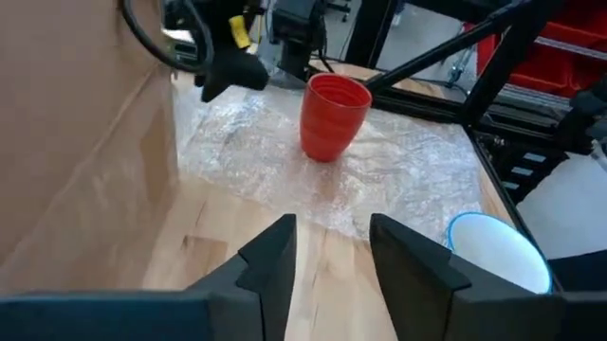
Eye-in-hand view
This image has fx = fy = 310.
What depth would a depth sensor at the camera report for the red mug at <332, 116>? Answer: 15.6 inches.
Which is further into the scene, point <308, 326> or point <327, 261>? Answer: Point <327, 261>.
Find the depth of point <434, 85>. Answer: 28.9 inches.
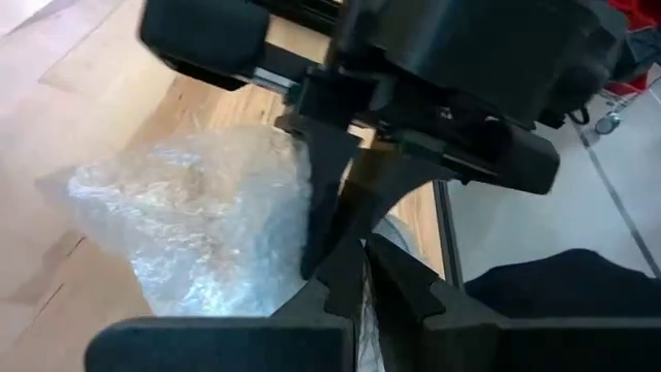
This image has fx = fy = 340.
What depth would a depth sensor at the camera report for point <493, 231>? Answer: 59.2 inches.
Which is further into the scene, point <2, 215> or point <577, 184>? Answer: Point <577, 184>.
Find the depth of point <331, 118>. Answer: 5.6 inches.
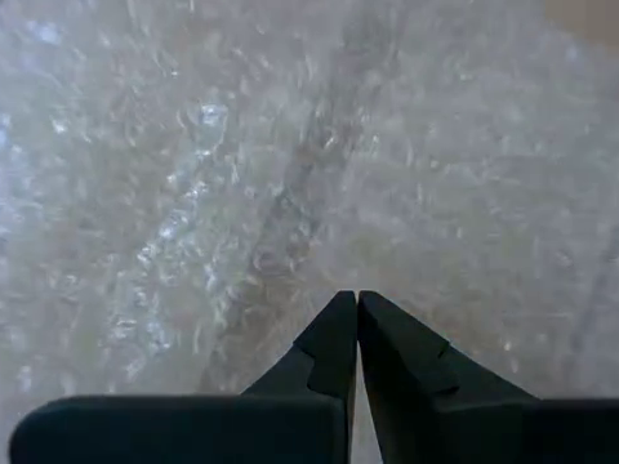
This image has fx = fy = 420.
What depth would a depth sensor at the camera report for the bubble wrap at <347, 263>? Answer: 5.0 inches.
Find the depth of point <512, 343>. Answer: 4.9 inches.
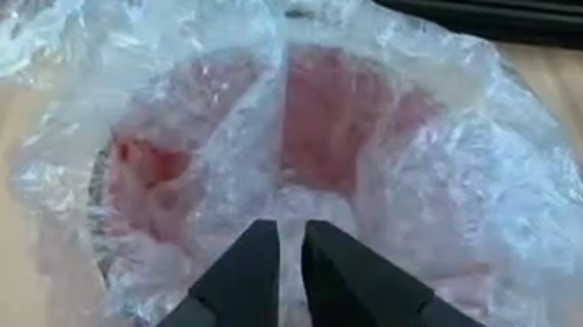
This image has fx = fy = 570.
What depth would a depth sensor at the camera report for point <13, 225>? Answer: 8.4 inches.
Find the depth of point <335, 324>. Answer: 3.3 inches.
